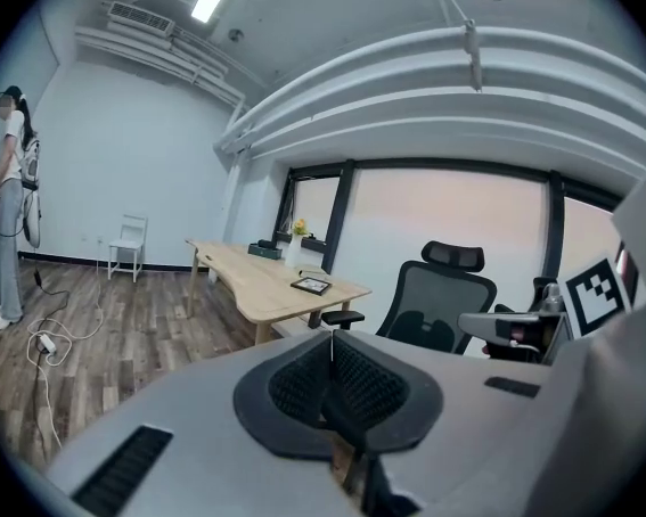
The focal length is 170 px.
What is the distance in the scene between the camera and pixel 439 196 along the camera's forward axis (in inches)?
42.65

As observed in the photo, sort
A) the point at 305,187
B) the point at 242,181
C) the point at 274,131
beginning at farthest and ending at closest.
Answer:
the point at 242,181 → the point at 305,187 → the point at 274,131

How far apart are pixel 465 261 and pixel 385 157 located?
1077 mm

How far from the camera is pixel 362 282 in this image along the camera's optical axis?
4.748 ft

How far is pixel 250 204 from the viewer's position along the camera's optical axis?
213.3 centimetres

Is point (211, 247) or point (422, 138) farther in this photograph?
point (211, 247)

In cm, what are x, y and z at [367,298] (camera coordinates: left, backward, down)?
(-37.5, -141.3, 34.7)

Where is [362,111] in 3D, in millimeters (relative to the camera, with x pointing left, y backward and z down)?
(-289, -1026, -1116)

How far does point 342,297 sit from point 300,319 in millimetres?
1179

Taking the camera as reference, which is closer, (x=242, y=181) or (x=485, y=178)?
(x=485, y=178)

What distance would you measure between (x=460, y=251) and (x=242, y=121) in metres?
2.230

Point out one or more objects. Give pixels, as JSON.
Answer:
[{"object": "person", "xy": [9, 190]}]

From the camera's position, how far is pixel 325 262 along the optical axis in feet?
5.263

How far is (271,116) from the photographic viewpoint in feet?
4.625

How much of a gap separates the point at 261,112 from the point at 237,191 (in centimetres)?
132.2

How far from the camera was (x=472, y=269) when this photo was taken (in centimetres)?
70.8

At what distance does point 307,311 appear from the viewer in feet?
1.904

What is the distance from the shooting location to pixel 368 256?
1.432 meters
